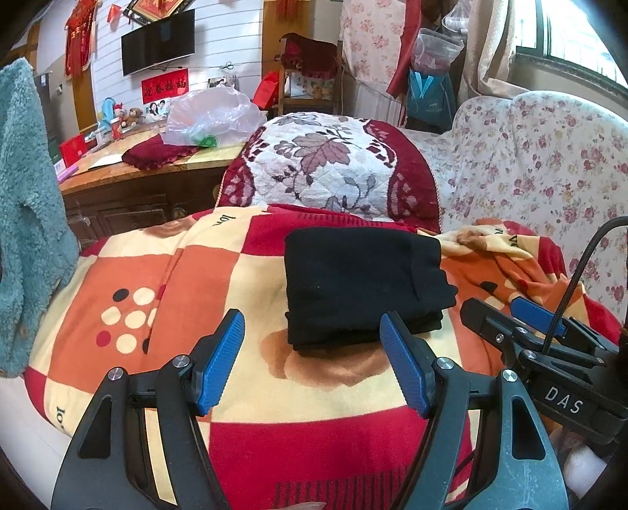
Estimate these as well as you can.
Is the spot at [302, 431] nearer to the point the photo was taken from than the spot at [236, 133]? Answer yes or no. yes
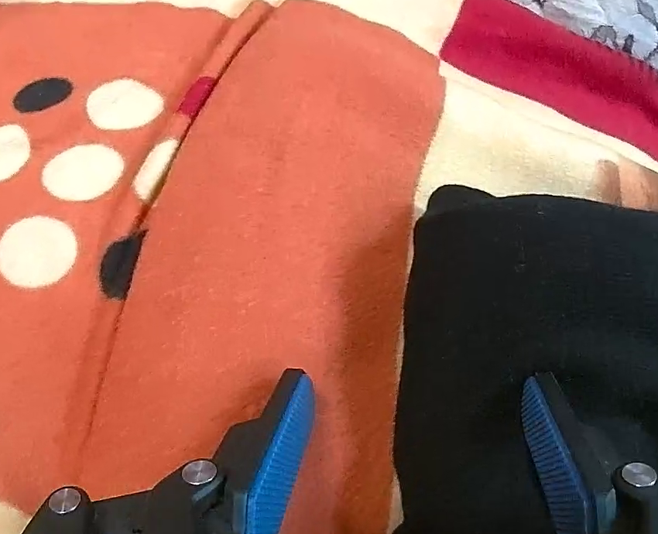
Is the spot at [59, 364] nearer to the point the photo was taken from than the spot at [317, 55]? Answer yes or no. yes
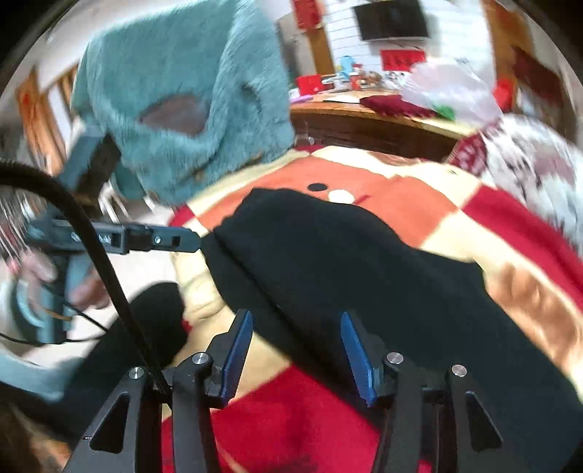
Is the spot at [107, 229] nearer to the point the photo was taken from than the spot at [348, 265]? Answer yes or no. yes
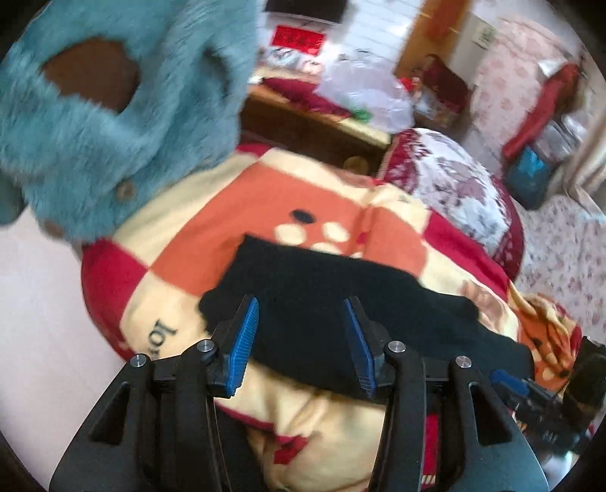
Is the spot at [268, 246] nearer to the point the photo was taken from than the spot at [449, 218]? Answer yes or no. yes
